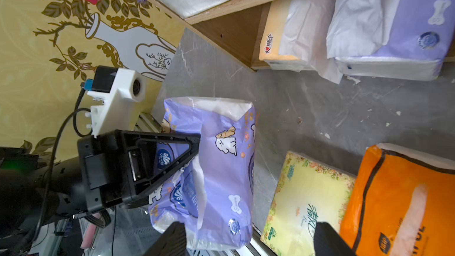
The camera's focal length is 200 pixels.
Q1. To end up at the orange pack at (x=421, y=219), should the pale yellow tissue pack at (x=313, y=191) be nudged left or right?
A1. Right

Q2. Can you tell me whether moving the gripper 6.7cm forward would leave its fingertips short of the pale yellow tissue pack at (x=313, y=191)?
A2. Yes

